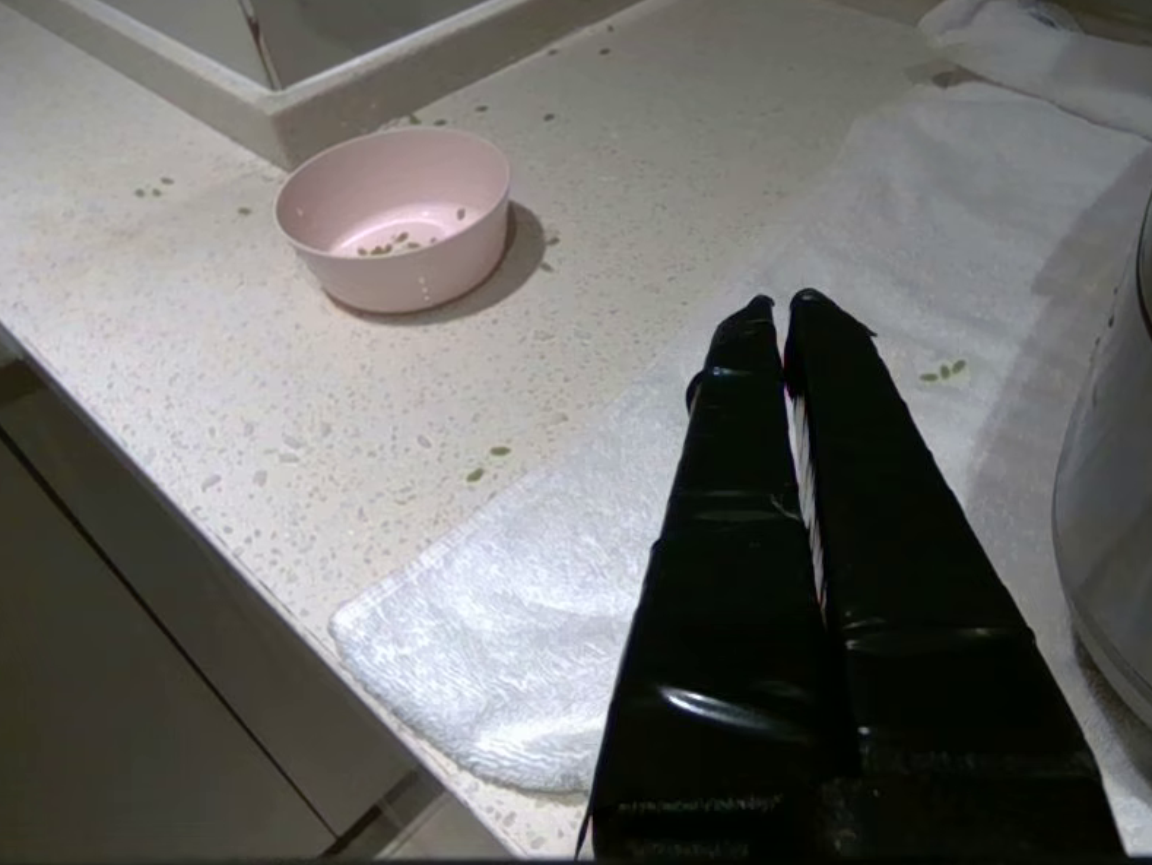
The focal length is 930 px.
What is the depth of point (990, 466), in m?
0.386
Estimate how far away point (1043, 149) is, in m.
0.548
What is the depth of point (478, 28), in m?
0.640
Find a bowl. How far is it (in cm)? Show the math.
Position in the image: (393, 206)
Edges: (278, 219), (507, 219)
Apparent size = 507 - 278 = 229 px
Real size ≈ 11.9 cm
Depth = focal length × real size / apparent size = 930 × 11.9 / 229 = 48.3 cm
